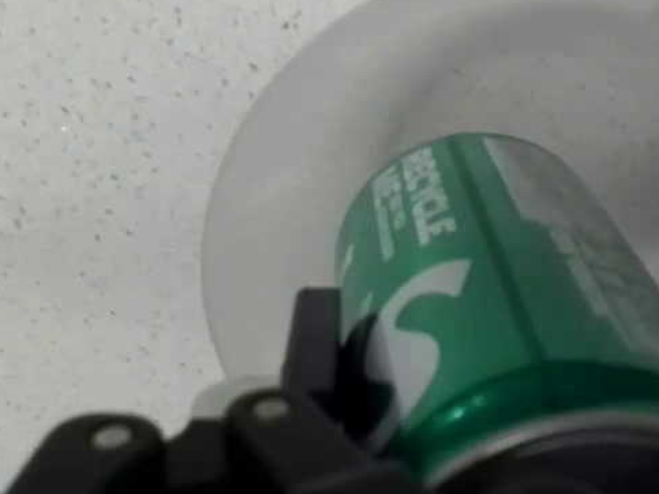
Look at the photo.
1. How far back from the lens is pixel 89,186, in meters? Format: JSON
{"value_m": 0.404}
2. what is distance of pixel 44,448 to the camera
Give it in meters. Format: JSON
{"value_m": 0.116}
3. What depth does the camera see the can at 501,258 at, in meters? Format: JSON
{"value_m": 0.147}
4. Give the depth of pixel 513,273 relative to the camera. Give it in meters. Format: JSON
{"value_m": 0.143}
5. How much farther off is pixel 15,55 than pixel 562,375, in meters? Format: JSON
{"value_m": 0.265}
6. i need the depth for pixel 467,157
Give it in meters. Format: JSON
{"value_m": 0.185}
